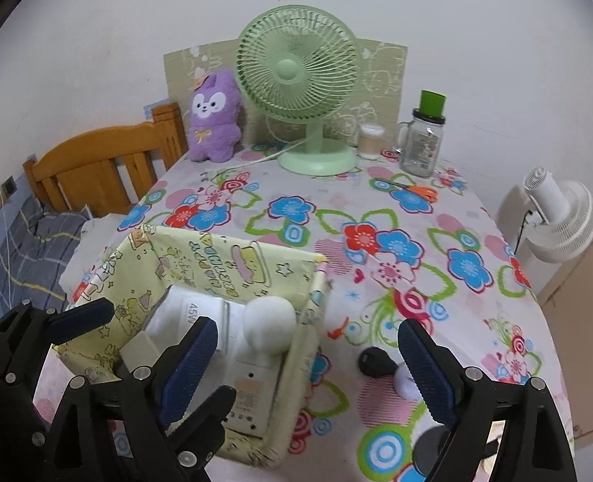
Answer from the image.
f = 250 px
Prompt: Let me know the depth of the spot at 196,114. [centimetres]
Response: 49.4 centimetres

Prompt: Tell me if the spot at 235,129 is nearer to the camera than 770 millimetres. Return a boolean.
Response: True

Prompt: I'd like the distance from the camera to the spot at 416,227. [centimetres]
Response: 36.6 centimetres

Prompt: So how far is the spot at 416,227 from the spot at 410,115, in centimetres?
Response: 34.9 centimetres

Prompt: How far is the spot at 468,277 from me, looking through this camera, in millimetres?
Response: 287 millimetres

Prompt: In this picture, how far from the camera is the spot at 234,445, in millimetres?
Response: 95 millimetres

